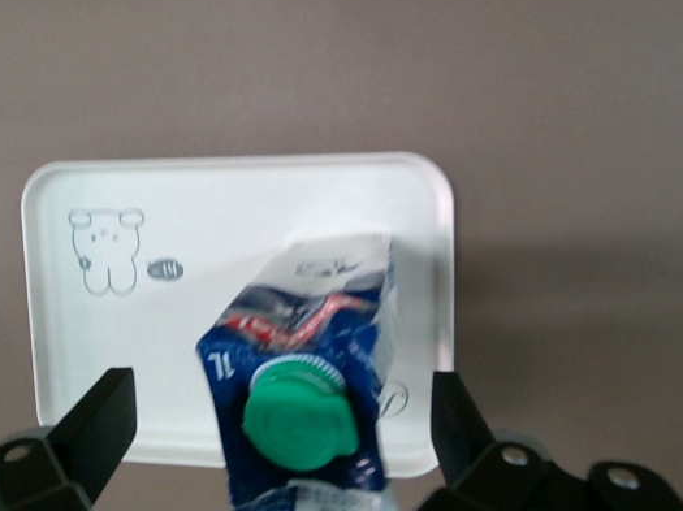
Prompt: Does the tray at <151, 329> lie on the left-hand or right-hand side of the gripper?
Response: Left

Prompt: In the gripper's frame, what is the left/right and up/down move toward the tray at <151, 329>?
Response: Left by 113 millimeters, then down by 59 millimeters

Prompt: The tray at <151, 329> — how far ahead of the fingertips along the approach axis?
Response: ~203 millimeters

